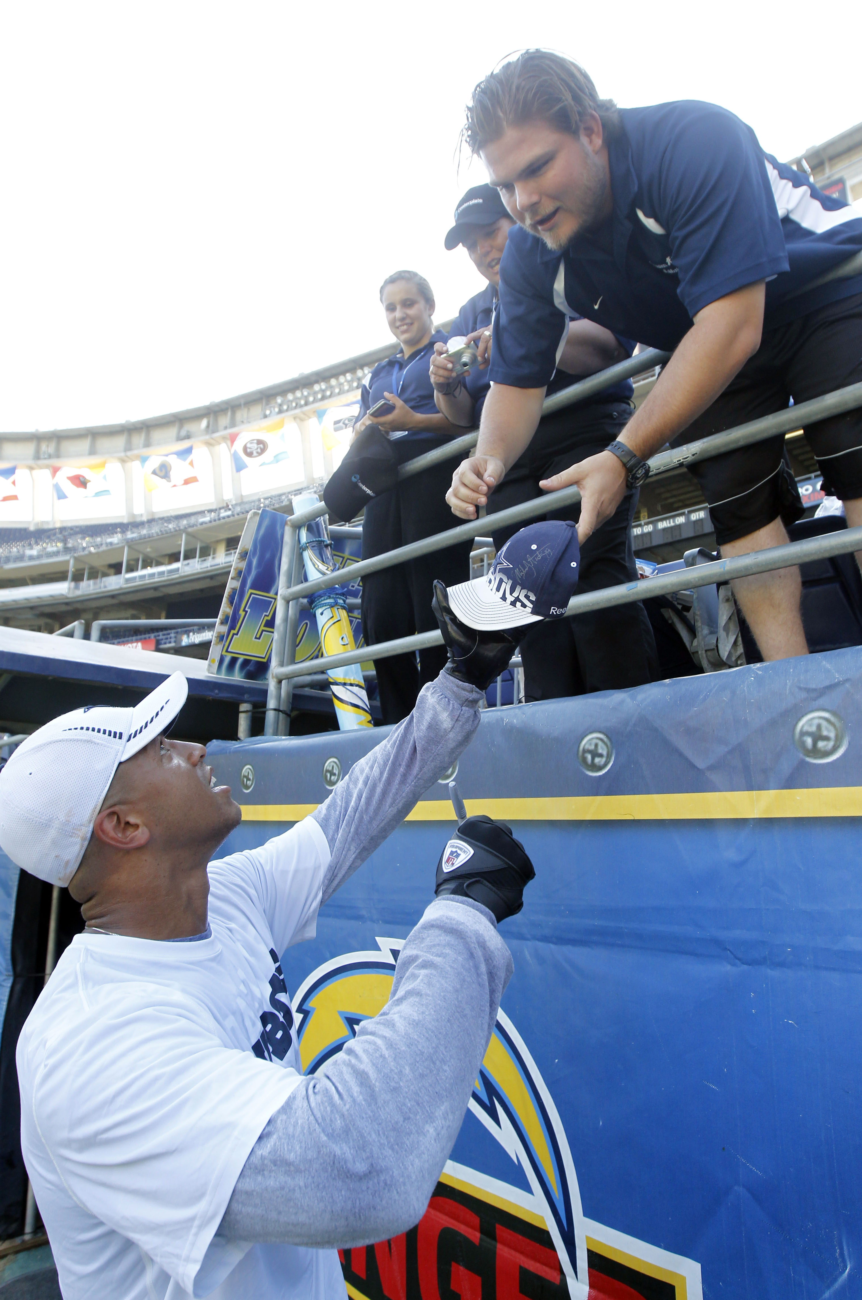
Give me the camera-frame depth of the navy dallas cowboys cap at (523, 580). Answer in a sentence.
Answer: The navy dallas cowboys cap at (523, 580) sits 1.34 m from the camera.
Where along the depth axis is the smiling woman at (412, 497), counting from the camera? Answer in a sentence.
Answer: The range from the camera to the smiling woman at (412, 497) is 2.53 m.
